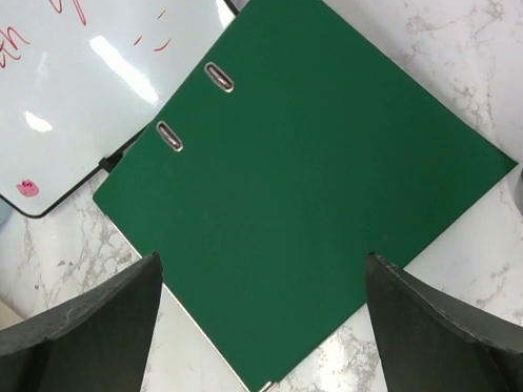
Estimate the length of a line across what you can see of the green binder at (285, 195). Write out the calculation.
Physical span ≈ 30.9 cm
Endpoints: (189, 311), (395, 66)
Span in pixels = √((395 - 189)² + (311 - 66)²) = 320 px
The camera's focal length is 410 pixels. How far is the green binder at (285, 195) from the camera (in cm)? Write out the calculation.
Depth = focal length · physical span / span in pixels = 410 · 30.9 / 320 = 39.6 cm
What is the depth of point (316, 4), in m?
0.38
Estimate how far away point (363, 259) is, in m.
0.37
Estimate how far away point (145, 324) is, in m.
0.13
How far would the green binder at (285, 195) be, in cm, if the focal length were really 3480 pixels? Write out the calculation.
Depth = focal length · physical span / span in pixels = 3480 · 30.9 / 320 = 336.0 cm
